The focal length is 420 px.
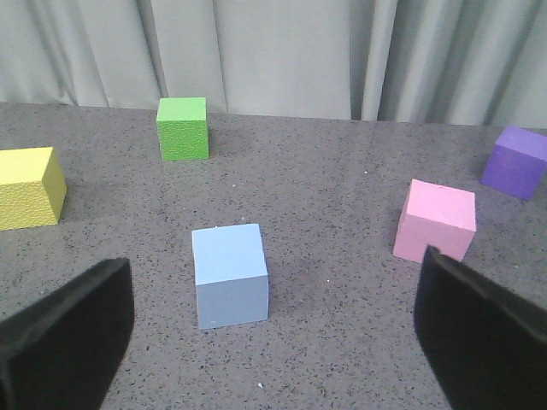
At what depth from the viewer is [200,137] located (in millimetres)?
536

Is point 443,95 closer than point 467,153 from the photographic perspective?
No

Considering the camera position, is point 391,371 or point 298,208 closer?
point 391,371

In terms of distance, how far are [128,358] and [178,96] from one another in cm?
40.5

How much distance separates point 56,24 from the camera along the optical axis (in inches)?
23.26

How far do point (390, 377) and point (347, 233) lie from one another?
0.522ft

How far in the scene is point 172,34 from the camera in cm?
57.3

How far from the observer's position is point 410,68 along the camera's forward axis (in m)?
0.633

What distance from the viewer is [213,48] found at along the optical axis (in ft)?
1.943

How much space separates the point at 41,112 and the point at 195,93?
235 millimetres

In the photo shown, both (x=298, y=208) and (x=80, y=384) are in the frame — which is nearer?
(x=80, y=384)

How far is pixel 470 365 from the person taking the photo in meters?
0.081

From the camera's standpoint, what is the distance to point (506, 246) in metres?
0.452

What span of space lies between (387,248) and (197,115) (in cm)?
27.9

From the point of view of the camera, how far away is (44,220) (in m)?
0.447

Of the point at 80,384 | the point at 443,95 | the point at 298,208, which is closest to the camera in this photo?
the point at 80,384

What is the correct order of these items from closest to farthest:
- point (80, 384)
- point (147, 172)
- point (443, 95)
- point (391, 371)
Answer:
1. point (80, 384)
2. point (391, 371)
3. point (147, 172)
4. point (443, 95)

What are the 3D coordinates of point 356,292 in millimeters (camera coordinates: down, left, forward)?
(101, -78, 398)

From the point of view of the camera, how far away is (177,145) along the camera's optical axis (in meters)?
0.541

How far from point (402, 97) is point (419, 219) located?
12.59 inches

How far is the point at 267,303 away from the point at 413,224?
15.9 cm

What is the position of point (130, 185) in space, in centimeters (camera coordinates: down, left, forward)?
(0.0, 17.5, 51.1)

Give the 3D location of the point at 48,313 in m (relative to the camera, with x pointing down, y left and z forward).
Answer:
(0.021, 0.037, 0.069)
